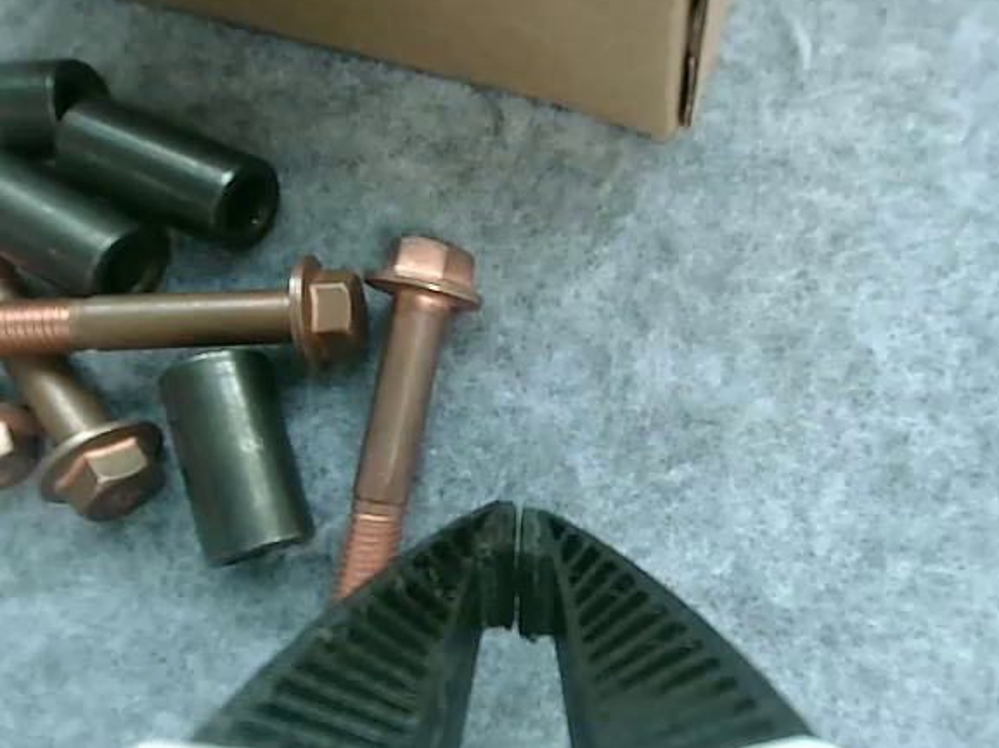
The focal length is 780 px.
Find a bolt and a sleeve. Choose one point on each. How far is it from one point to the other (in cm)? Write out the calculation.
Bolt: pixel (400, 411), depth ≈ 12.7 cm
Sleeve: pixel (239, 454), depth ≈ 12.9 cm
Gap in the image plane ≈ 2.8 cm
Depth gap = 12.9 − 12.7 = 0.2 cm
Distance = √(gap in the image plane² + depth gap²) = √(2.8² + 0.2²) = 2.8 cm
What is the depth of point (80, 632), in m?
0.141
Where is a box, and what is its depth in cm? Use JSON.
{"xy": [435, 19], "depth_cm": 13.3}
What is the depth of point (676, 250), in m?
0.143
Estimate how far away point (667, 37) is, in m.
0.115
